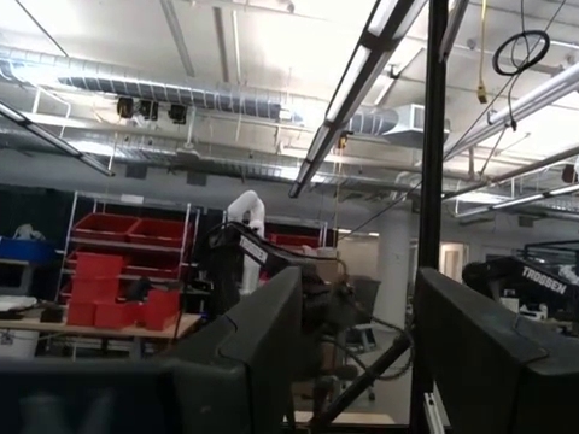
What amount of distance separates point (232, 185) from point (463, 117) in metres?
3.058

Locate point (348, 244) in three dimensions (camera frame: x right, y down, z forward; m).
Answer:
(0.788, 0.360, 5.155)

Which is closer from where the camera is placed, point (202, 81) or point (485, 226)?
point (202, 81)

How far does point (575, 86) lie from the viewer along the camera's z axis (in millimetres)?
2439

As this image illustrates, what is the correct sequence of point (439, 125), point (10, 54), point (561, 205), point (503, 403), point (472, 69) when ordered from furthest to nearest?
1. point (561, 205)
2. point (10, 54)
3. point (472, 69)
4. point (439, 125)
5. point (503, 403)

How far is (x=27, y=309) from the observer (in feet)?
8.561

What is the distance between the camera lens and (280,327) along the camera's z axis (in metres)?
0.077

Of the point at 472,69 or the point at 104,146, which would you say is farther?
the point at 104,146

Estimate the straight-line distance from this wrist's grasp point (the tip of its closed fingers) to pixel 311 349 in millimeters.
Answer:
538

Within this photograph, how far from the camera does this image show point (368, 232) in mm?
5240

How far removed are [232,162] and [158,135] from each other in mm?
897

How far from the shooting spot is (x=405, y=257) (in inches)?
203.91

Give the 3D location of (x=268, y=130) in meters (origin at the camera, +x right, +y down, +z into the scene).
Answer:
(-0.234, -1.007, 4.621)

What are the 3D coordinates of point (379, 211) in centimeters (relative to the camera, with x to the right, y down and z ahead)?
(125.9, -7.6, 535.6)

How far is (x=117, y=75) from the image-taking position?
3.724 meters

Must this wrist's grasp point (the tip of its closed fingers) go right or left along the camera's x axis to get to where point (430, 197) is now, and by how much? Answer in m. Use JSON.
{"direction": "right", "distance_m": 0.270}

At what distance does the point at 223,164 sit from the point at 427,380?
15.162 feet

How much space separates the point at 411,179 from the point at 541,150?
1.535 metres

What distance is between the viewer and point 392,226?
529.5 cm

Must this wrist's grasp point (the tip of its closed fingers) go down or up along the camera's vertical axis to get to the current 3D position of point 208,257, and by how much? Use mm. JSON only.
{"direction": "down", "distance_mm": 65}

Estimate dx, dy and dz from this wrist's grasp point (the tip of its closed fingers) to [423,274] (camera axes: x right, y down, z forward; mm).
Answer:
(13, -5, -11)

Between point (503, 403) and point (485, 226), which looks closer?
point (503, 403)

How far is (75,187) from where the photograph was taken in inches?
204.17

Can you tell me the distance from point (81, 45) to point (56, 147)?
1959 millimetres

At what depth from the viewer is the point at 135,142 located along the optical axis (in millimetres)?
4981

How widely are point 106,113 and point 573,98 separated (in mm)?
4798

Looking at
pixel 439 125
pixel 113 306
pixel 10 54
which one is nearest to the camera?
pixel 439 125
